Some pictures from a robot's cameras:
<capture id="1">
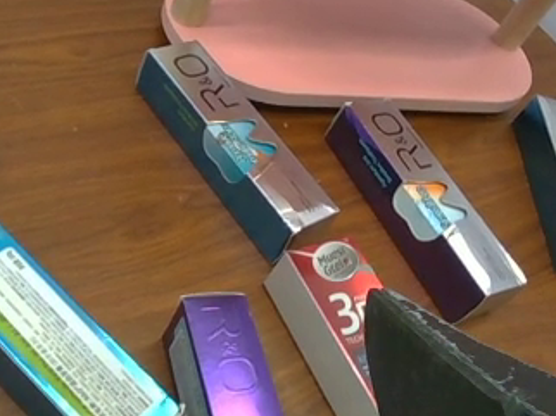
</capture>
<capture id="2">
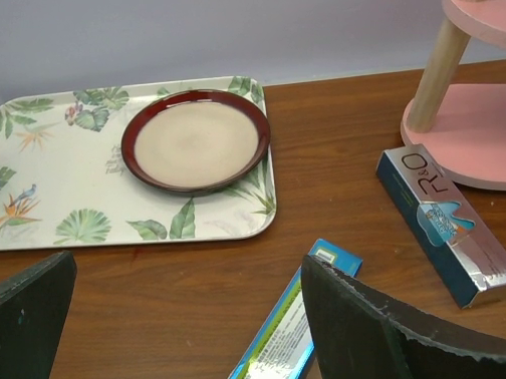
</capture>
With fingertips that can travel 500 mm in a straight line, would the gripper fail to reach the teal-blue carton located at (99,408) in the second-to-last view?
no
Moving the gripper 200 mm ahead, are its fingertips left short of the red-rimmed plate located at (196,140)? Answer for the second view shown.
yes
